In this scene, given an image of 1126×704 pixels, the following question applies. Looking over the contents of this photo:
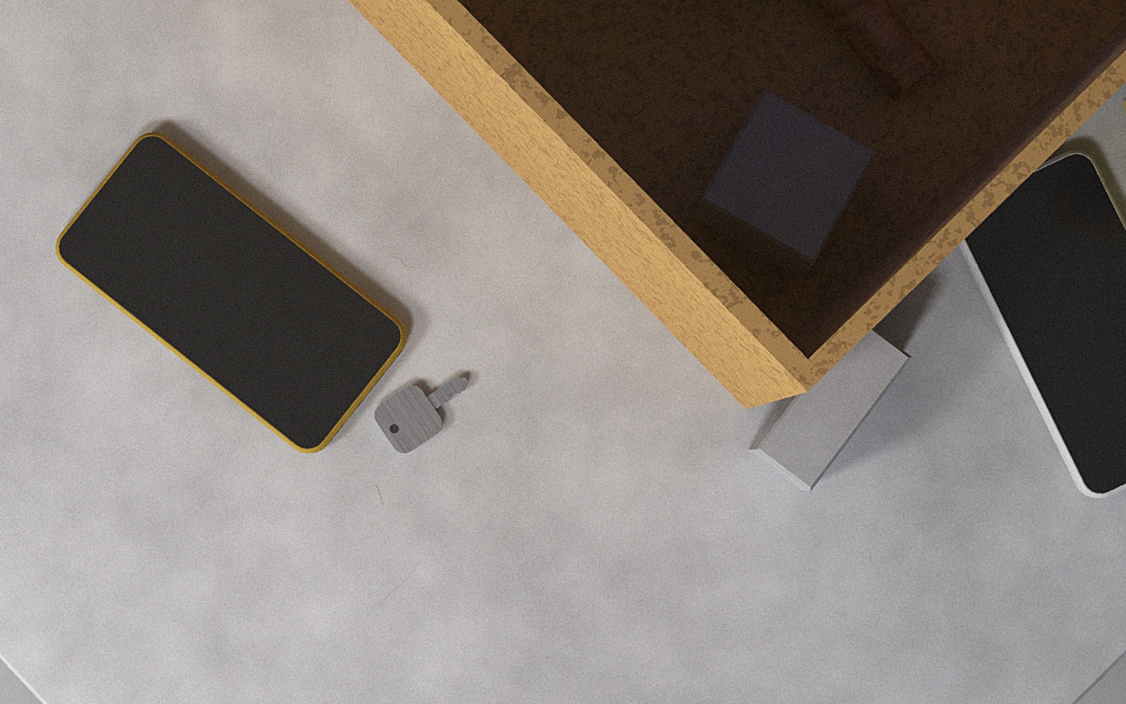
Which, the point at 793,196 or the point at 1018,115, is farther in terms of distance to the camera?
the point at 1018,115

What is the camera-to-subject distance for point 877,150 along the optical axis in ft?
2.68

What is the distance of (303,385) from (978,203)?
328 mm

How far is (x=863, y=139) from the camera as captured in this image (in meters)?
0.82

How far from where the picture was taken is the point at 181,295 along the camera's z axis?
812 millimetres

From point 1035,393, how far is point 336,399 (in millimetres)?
300

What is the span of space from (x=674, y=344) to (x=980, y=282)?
0.441ft

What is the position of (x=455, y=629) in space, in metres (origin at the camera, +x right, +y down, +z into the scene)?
(-0.046, 0.120, 0.811)

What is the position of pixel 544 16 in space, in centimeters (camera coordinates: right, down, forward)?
(-0.8, -14.7, 82.2)

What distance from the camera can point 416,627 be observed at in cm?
81.1

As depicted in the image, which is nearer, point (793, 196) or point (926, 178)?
point (793, 196)

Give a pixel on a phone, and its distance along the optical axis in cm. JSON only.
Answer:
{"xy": [1063, 309], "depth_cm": 80.8}

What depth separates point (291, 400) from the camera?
809 mm

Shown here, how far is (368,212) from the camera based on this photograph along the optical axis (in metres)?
0.82

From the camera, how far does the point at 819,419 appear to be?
0.78m

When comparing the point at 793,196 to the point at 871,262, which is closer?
the point at 793,196

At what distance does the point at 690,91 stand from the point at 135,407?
27.8 centimetres

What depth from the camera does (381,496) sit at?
81.4 centimetres

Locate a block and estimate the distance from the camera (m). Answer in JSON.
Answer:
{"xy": [784, 183], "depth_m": 0.764}
